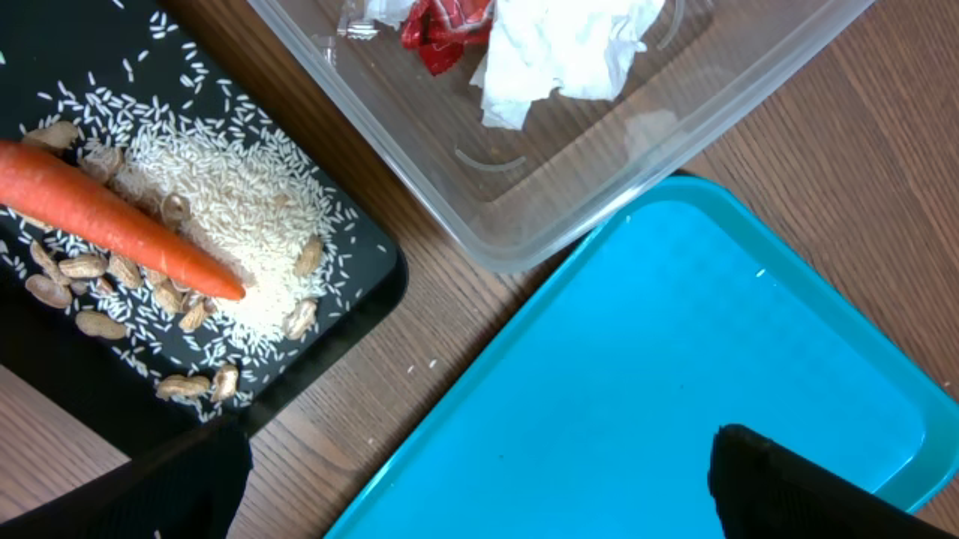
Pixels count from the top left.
Viewed through the wrist-mounted camera, the black tray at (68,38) is displaced vertically from the gripper's boresight by 7.1 cm up.
Seen from the gripper's frame, the fingertips reach the carrot by moving 20.2 cm left, 0.7 cm up and 14.8 cm forward.
Only counting the approach direction, the black tray is forward of the fingertip plane by 19.1 cm.
In the photo, the black tray is found to the left of the gripper.
